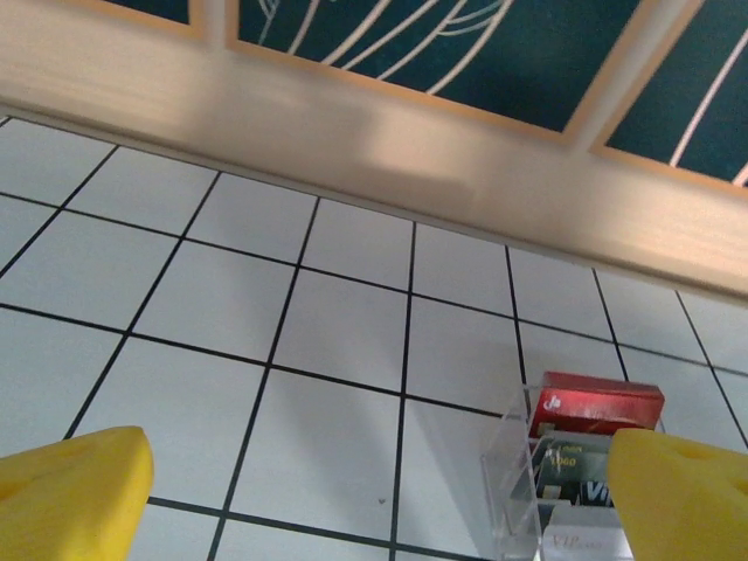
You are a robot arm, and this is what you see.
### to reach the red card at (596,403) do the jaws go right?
Yes

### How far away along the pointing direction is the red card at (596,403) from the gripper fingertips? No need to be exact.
15 cm

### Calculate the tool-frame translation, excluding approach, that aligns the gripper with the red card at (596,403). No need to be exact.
14 cm right; 12 cm down

